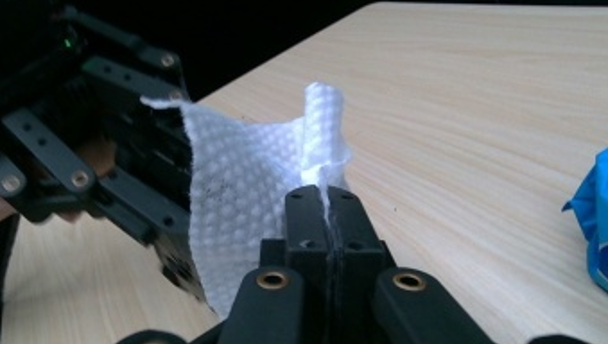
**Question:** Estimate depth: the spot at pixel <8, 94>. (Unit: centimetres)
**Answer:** 14.2cm.

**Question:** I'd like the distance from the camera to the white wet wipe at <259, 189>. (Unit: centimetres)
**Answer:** 10.9cm.

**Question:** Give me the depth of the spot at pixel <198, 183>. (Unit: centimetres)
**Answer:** 9.5cm.

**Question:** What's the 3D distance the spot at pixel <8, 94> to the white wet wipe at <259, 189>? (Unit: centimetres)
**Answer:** 11.1cm.

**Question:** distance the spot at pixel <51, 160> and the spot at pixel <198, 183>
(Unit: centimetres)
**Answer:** 6.7cm.

